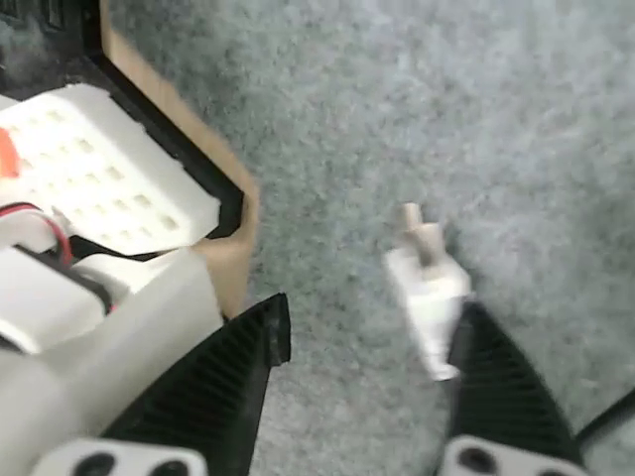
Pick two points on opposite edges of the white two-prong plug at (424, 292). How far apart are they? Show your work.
Real span ≈ 2.0 cm
Edges: (400, 302), (469, 275)
Span in the image = sqrt((469 - 400)^2 + (302 - 275)^2) = 74 px
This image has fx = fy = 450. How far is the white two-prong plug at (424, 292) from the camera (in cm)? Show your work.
Distance from the camera = focal length * real span / span in the image = 450 * 2.0 / 74 = 12.2 cm
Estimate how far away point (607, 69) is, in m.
0.092
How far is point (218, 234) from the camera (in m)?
0.141
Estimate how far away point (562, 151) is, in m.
0.102
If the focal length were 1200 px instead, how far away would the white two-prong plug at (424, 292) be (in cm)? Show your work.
Distance from the camera = focal length * real span / span in the image = 1200 * 2.0 / 74 = 32.4 cm
